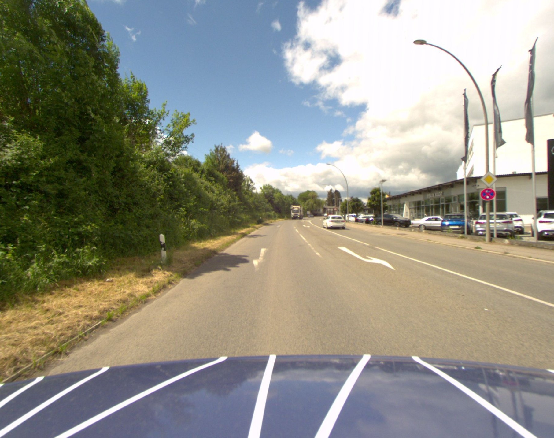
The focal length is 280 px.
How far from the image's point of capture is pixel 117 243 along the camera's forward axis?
27.4ft

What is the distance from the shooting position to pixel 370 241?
16920 mm

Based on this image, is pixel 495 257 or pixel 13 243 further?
pixel 495 257

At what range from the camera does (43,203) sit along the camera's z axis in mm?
7340

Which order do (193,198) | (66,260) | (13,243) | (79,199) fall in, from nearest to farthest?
(13,243) → (66,260) → (79,199) → (193,198)

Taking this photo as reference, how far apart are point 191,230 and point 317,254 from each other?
652 cm

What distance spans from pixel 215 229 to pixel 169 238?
24.5 feet

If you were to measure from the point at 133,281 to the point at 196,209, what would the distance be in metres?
11.5

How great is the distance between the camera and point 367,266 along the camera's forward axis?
28.9 feet

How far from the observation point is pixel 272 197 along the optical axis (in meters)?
71.9

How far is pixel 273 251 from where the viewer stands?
41.3 feet

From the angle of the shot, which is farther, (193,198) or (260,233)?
(260,233)

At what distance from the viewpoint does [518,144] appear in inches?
1132

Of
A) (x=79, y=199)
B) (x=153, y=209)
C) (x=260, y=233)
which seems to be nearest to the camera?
(x=79, y=199)

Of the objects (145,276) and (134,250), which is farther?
(134,250)

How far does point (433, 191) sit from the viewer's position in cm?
4241

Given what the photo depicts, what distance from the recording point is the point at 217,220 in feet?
68.4

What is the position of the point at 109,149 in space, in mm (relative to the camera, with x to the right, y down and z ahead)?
(-5583, -2324, 9145)

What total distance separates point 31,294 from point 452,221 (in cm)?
2269

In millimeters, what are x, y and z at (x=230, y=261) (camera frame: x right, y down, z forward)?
(-1684, 1518, 9866)

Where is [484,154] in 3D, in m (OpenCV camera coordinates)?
(22.25, -6.98, 30.21)

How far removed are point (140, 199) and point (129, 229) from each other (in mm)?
2479

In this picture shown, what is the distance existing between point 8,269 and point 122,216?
4476 millimetres
